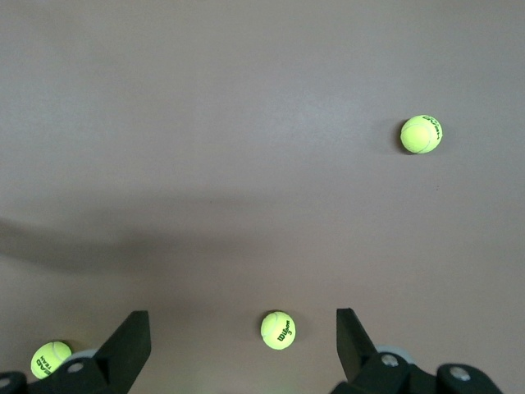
Jaw opening for the yellow-green felt tennis ball at (x=277, y=327) (centimeters)? Tell me briefly. Looks like 6.4 cm.
